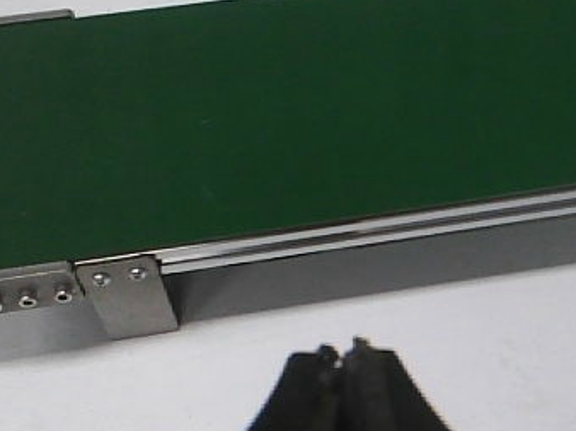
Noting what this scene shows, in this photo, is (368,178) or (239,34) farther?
(239,34)

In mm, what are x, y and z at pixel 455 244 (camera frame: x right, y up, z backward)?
(90, -16, -445)

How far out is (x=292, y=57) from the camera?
427 millimetres

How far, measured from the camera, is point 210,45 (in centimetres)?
43.5

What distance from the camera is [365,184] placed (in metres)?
0.379

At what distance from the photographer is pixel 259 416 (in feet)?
0.300

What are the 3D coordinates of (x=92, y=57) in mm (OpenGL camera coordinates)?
(-98, 80, -433)

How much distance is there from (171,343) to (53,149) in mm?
109

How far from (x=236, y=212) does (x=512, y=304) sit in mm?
153

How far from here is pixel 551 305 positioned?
42.2 centimetres

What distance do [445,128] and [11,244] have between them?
0.203 metres

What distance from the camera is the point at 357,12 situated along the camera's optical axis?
443mm

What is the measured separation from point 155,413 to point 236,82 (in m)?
0.164

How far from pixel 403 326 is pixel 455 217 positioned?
0.074m

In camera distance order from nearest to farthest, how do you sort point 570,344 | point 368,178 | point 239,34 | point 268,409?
point 268,409 → point 368,178 → point 570,344 → point 239,34

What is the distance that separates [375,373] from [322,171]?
11.27 inches

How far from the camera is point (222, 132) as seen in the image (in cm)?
40.2

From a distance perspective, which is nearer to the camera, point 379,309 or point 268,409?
point 268,409

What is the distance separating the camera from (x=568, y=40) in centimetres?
42.4

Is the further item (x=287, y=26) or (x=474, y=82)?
(x=287, y=26)

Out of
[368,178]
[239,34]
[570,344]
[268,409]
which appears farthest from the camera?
[239,34]

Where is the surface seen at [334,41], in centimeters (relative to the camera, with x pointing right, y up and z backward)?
(2.4, 8.9, -43.2)

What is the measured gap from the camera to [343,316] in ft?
1.395
